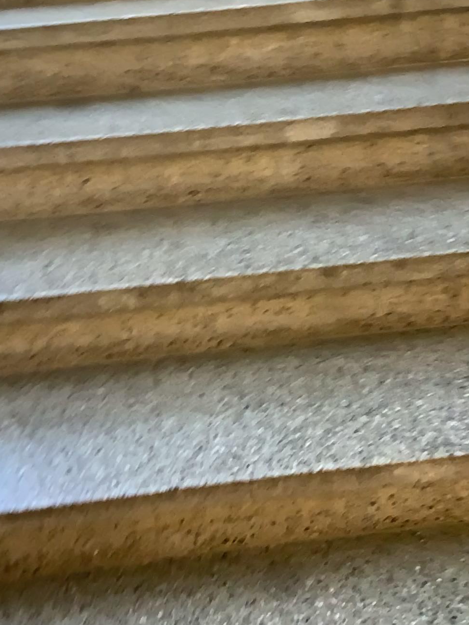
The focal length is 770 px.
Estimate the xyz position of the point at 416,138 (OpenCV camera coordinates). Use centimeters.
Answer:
(36, -35, 152)

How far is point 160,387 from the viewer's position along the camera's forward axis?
1284 millimetres

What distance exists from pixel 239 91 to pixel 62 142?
43cm

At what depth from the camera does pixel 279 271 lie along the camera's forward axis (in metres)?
1.27

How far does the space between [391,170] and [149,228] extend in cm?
50

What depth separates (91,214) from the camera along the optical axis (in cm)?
155

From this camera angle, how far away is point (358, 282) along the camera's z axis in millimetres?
1319

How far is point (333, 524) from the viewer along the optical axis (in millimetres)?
1186

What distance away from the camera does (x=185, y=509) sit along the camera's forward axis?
1.15 meters

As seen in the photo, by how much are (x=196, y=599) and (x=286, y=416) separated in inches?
11.5

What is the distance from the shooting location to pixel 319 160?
1.53 m

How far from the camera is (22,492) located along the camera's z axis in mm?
1097

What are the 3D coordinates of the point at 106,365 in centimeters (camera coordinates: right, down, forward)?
(-23, 9, 136)

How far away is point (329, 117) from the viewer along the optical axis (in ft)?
4.84

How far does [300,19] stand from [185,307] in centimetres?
76

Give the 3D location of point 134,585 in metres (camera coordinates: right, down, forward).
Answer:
(-0.15, 0.40, 1.15)

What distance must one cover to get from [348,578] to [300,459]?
185mm

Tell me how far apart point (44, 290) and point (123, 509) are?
0.39m
